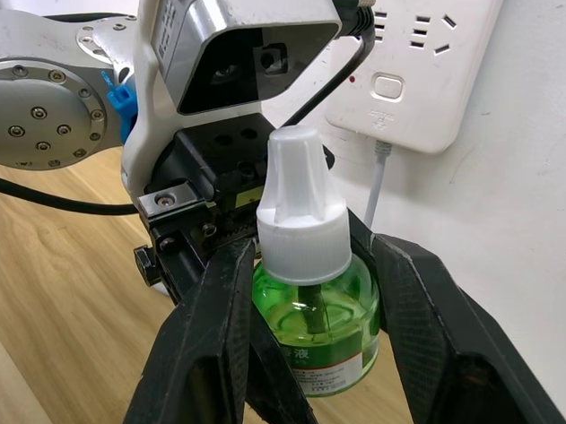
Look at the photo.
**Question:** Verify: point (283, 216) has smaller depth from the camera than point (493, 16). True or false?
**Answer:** True

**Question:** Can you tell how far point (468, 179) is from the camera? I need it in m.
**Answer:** About 0.246m

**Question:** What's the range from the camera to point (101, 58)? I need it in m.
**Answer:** About 0.149m

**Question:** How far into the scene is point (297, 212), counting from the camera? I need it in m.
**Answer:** About 0.093m

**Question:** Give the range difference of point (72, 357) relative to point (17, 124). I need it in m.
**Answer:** About 0.126m

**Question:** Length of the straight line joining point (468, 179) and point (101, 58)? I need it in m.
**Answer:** About 0.233m

